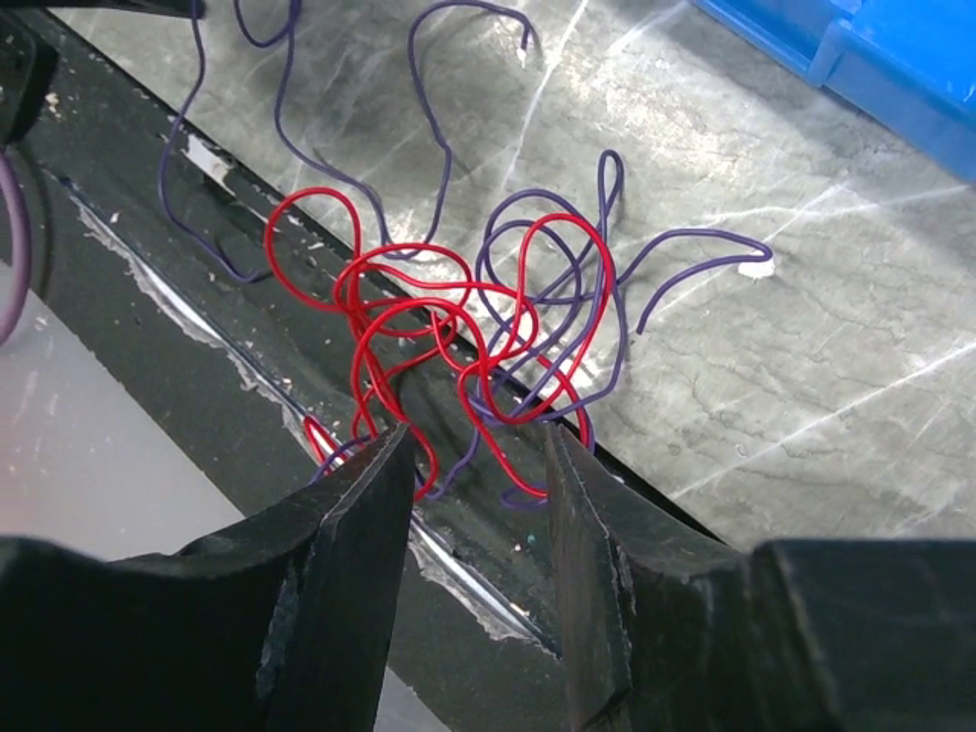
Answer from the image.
1. Estimate how far from the lens the blue bin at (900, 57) is.
[A] 195 millimetres
[B] 111 millimetres
B
2. Which way must you shift to be aligned with the blue bin: left or right?
[A] right
[B] left
A
